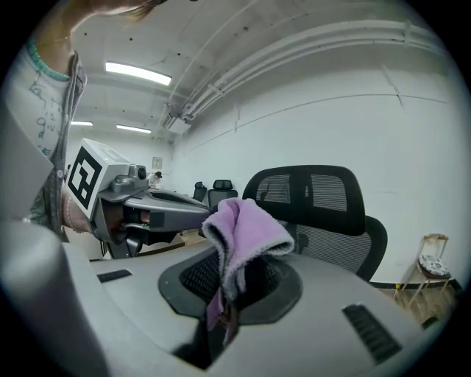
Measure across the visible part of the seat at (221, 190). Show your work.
Real span ≈ 46.6 cm
Edges: (208, 197), (232, 186)
Span in pixels = sqrt((232 - 208)^2 + (197 - 186)^2) = 26 px
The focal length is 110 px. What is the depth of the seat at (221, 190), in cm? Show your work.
Depth = focal length * real span / span in pixels = 110 * 46.6 / 26 = 197.2 cm
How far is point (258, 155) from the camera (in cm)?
160.5
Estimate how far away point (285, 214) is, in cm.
33.3
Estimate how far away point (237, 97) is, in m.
1.964
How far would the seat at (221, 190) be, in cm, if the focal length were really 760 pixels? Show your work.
Depth = focal length * real span / span in pixels = 760 * 46.6 / 26 = 1362.2 cm
